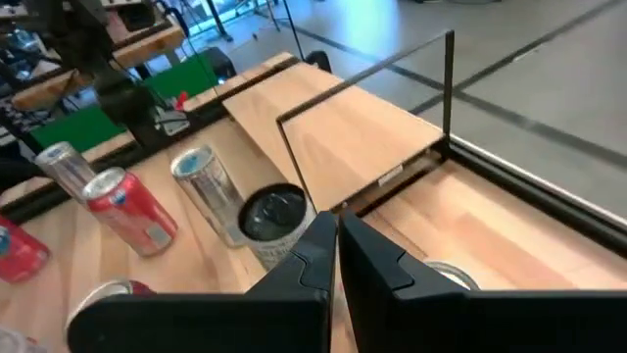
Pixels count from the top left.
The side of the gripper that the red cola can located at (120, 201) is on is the left.
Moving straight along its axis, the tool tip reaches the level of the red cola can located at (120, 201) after twenty-five centimetres.
